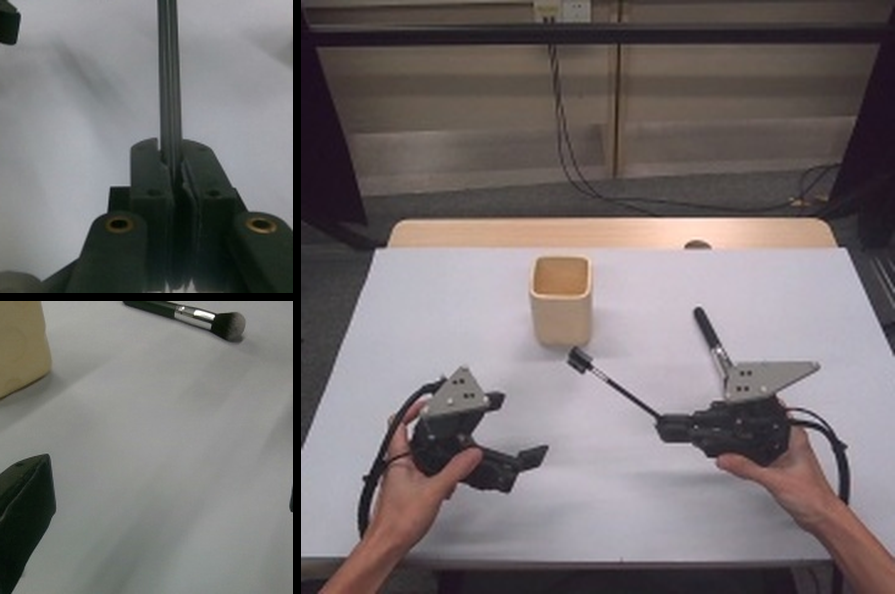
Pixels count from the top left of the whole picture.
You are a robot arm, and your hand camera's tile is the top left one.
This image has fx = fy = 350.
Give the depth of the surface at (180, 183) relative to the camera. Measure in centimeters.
About 9.1 centimeters
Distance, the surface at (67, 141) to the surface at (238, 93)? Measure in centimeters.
About 13.0 centimeters
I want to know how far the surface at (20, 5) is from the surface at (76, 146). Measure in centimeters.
About 29.9 centimeters
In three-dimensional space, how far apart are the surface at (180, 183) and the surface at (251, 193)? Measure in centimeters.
About 11.8 centimeters
